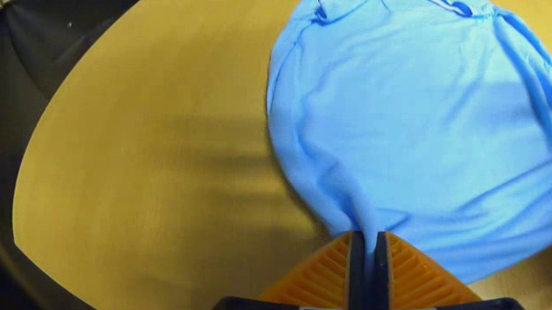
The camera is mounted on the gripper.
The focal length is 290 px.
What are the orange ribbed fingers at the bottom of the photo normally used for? They are used for gripping and holding things.
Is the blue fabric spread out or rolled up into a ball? Spread out
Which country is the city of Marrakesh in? Morocco
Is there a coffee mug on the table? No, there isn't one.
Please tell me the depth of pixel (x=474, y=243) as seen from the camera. 5.0 inches.
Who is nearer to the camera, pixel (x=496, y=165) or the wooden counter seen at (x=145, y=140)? Pixel (x=496, y=165).
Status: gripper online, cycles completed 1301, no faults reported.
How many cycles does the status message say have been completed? The status message says 1301 cycles have been completed.
